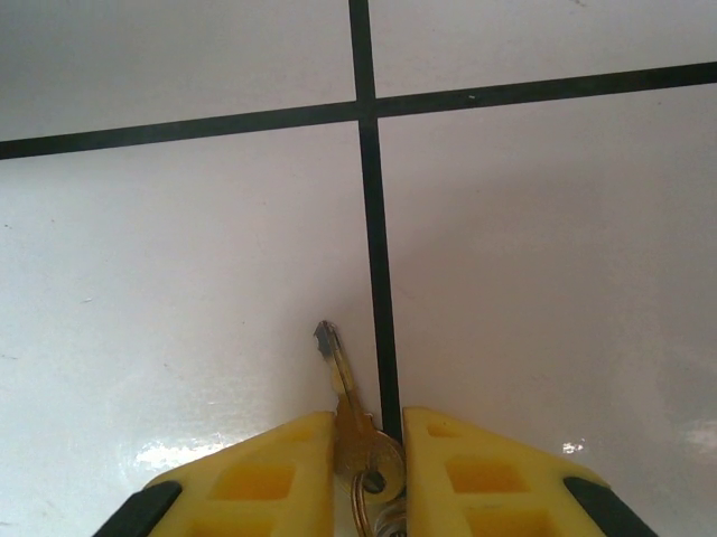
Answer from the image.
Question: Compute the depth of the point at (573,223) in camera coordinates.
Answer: ~87 mm.

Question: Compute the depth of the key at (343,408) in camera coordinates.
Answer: ~93 mm.

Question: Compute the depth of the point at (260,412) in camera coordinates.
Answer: ~96 mm.

